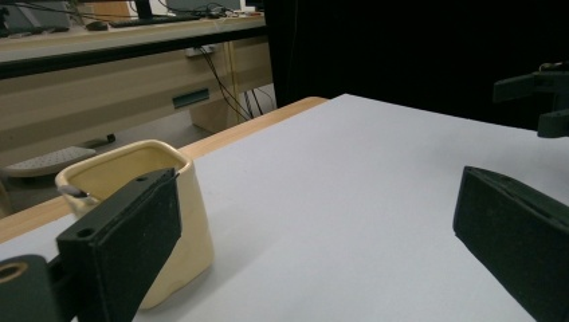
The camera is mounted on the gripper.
Need the closer of point (419, 164) and point (380, 224) to the camera. Answer: Point (380, 224).
What distance separates point (46, 101) from point (419, 164)? [cm] A rough figure will do. Answer: Approx. 137 cm.
Which object, point (242, 164) or point (157, 124), has more distance to the camera? Answer: Point (157, 124).
Depth of point (459, 128) from the viewer? [cm] A rough figure will do. Answer: Approx. 51 cm.
Tell me how far into the scene point (137, 134) sits, measured from the camera. [cm] A rough figure will do. Answer: Approx. 212 cm.
How far do you reckon point (380, 224) is from point (137, 134)? [cm] A rough figure will do. Answer: Approx. 218 cm.
Determine the distance from point (459, 128) to point (157, 124). [cm] A rough figure will do. Answer: Approx. 223 cm.
